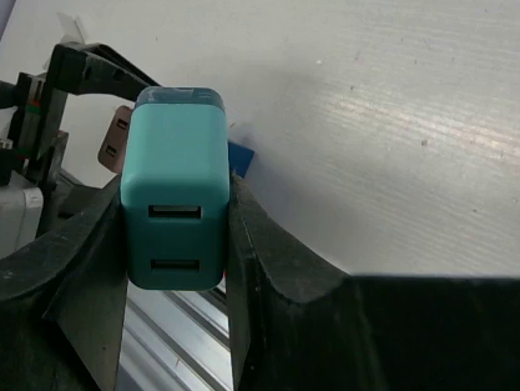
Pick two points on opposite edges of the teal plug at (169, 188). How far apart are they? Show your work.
Physical size: about 2.6 cm
Opposite edges: (120, 188), (230, 188)
Size in pixels = 230 - 120 = 110 px
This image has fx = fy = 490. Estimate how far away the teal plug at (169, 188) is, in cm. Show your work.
Distance = focal length * physical size / size in pixels = 490 * 2.6 / 110 = 11.6 cm
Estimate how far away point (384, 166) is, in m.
0.289
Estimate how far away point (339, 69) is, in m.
0.329
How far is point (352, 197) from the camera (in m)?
0.298
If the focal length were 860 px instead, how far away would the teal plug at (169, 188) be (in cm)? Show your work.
Distance = focal length * physical size / size in pixels = 860 * 2.6 / 110 = 20.3 cm
